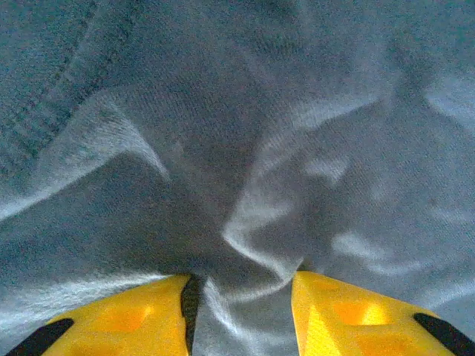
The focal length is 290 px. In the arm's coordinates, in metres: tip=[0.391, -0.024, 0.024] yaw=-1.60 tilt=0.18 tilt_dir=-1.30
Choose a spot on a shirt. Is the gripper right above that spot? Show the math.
Shirt: pixel (252, 252)
Where the gripper would land: (242, 284)
Error right in the picture ≈ 0.003 m
Error up in the picture ≈ 0.012 m
Picture right, in the arm's axes = (cos(yaw), sin(yaw)) = (cos(-1.60), sin(-1.60)) = (-0.029, -1.000)
Picture up, in the arm's axes = (-sin(yaw), cos(yaw)) = (1.000, -0.029)
Move = error right × picture right + error up × picture up = 0.003 × (-0.029, -1.000) + 0.012 × (1.000, -0.029) = (0.012, -0.003) m
Target = tip + move = (0.391, -0.024) + (0.012, -0.003) = (0.403, -0.027) m
Length of the move = √(0.012² + (-0.003)²) = 0.012 m
Lined up (within 0.02 m)? 0.012 < 0.02, so yes
